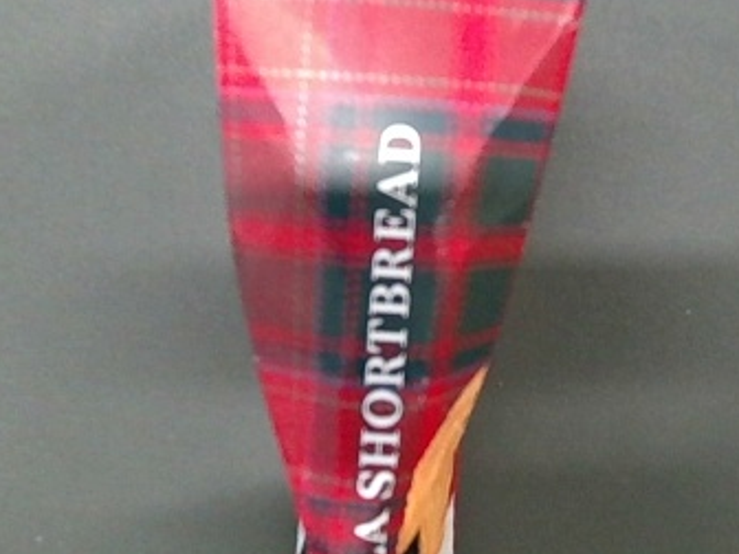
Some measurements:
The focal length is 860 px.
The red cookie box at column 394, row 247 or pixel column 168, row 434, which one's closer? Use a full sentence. Looking at pixel column 168, row 434 and the red cookie box at column 394, row 247, what sits nearer the lens is the red cookie box at column 394, row 247.
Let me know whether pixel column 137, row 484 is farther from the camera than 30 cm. nope
